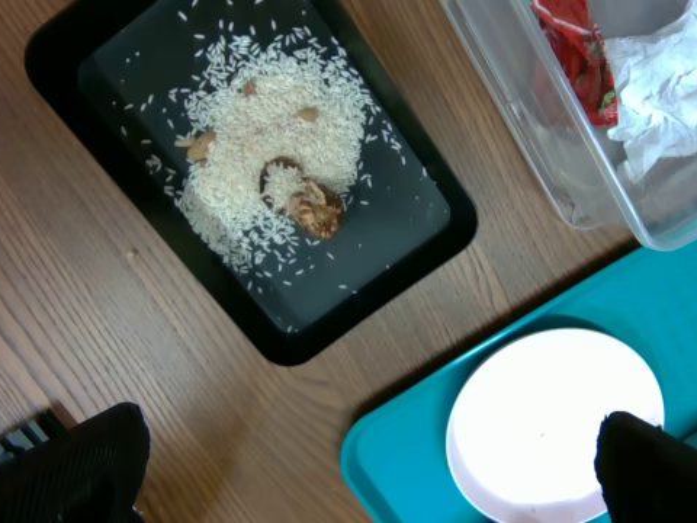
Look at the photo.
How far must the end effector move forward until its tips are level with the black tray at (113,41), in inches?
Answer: 11 in.
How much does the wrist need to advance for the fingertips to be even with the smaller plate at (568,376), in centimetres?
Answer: 25 cm.
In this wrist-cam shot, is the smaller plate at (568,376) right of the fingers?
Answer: Yep.
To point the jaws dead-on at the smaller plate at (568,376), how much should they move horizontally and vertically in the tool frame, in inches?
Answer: 6 in to the right, 8 in down.
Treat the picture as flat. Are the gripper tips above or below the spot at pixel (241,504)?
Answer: Above.
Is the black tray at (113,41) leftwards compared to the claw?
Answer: Yep.
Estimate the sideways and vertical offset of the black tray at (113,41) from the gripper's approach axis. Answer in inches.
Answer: 7 in to the left, 3 in up.
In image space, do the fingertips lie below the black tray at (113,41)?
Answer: Yep.
